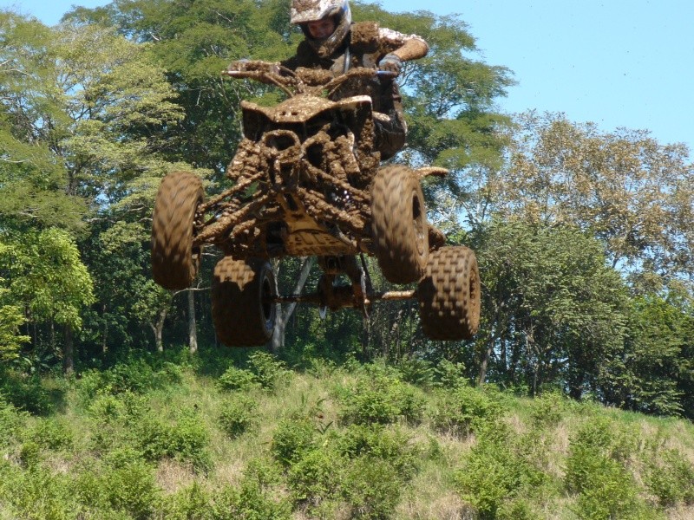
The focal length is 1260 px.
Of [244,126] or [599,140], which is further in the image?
[599,140]

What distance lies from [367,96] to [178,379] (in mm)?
24374

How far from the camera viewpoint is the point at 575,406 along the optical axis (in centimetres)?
3366

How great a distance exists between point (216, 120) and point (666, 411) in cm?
1743

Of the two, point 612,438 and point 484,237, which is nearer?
point 612,438

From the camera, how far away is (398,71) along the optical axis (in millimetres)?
13781

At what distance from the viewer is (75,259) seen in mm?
35250

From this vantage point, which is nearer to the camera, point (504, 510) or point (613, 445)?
point (504, 510)

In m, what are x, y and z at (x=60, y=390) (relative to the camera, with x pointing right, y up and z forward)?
(-8.05, -3.67, 35.38)

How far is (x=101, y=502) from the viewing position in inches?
947

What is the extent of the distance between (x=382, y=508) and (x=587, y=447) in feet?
19.3

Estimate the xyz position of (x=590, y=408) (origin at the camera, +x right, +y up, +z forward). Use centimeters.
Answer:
(649, -397, 3359)

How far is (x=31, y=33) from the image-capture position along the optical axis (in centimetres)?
3700

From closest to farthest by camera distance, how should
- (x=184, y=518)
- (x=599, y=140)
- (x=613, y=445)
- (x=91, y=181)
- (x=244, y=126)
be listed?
(x=244, y=126) → (x=184, y=518) → (x=613, y=445) → (x=91, y=181) → (x=599, y=140)

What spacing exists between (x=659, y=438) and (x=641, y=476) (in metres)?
3.40

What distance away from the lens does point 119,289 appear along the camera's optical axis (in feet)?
134

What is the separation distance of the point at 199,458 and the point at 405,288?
1086 cm

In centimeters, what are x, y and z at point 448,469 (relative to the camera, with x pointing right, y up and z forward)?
(222, -459, 2762)

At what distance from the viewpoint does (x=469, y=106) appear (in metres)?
41.2

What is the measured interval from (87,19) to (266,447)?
22737 millimetres

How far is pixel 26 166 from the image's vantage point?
117ft

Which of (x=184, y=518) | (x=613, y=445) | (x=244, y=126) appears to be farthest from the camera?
(x=613, y=445)

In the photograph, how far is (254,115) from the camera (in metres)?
13.1
